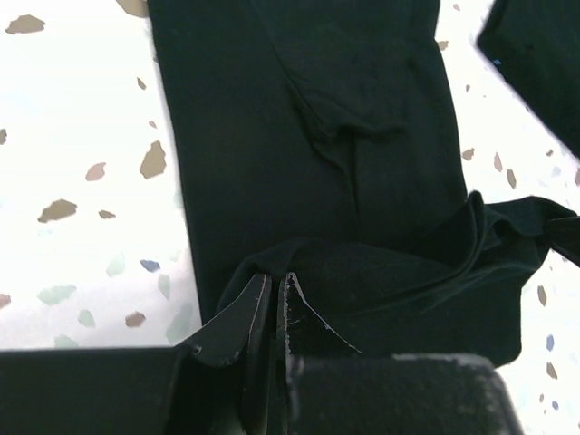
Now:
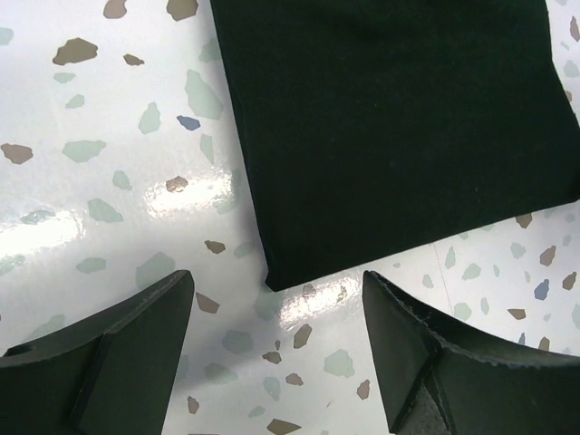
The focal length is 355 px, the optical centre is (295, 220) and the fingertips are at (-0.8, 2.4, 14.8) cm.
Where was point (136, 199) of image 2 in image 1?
[97, 335]
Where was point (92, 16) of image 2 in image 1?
[76, 180]
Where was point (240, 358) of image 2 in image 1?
out of view
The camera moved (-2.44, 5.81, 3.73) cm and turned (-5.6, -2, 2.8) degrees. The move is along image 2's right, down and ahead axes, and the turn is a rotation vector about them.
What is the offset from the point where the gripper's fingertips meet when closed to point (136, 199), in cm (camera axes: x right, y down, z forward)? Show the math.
Match in image 1: (97, 335)
Lens distortion: small
Without the rotation = (97, 335) rotated by (5.6, 2, -2.8) degrees = (123, 305)
Parallax in y = 305 - 199 = 106 px
Pixels from centre = 305 - 220 = 85 px
Depth = (focal length × move down - pixels from centre × move ahead) / parallax = (355 × 5.81 - 85 × 3.73) / 106 = (2062.55 - 317.05) / 106 = 1745.5 / 106 = 16.5 cm
Right of the camera = (x - centre x) × depth / focal length = (136 - 295) × 16.5 / 355 = -7.4 cm
Down from the camera = (y - centre y) × depth / focal length = (199 - 220) × 16.5 / 355 = -1.0 cm
From the fingertips = (right, down, depth) - fingertips = (-7.4, -1.0, 16.5) - (-0.8, 2.4, 14.8) = (-6.6, -3.4, 1.7) cm
If I closed now, would that point be between the fingertips? no
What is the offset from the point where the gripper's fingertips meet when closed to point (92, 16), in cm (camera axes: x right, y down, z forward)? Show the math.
Match in image 1: (76, 180)
Lens distortion: small
Without the rotation = (76, 180) rotated by (5.6, 2, -2.8) degrees = (87, 156)
Parallax in y = 156 - 16 = 140 px
Pixels from centre = 156 - 220 = -64 px
Depth = (focal length × move down - pixels from centre × move ahead) / parallax = (355 × 5.81 - (-64) × 3.73) / 140 = (2062.55 - (-238.72)) / 140 = 2301.27 / 140 = 16.4 cm
Right of the camera ≈ -9.5 cm
Down from the camera ≈ -9.6 cm
From the fingertips = (right, down, depth) - fingertips = (-9.5, -9.6, 16.4) - (-0.8, 2.4, 14.8) = (-8.7, -12.0, 1.6) cm
If I closed now, would that point be between the fingertips? no
